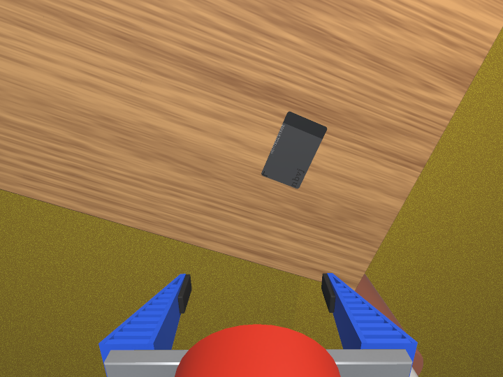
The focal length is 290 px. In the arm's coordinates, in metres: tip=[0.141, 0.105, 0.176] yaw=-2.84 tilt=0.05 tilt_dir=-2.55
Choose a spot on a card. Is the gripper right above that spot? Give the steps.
Card: pixel (293, 150)
Spot straight below the gripper: (245, 171)
Gap right in the image ~ 0.061 m
Gap up in the image ~ 0.026 m
Image right, in the arm's axes = (cos(yaw), sin(yaw)) = (cos(-2.84), sin(-2.84)) = (-0.955, -0.297)
Image up, in the arm's axes = (-sin(yaw), cos(yaw)) = (0.297, -0.955)
Move = gap right * image right + gap up * image up = 0.061 * (-0.955, -0.297) + 0.026 * (0.297, -0.955) = (-0.051, -0.043) m
New position = tip + move = (0.141, 0.105) + (-0.051, -0.043) = (0.090, 0.062) m
Length of the move = sqrt((-0.051)**2 + (-0.043)**2) = 0.067 m
Lined up (within 0.02 m)? 0.067 >= 0.02, so no
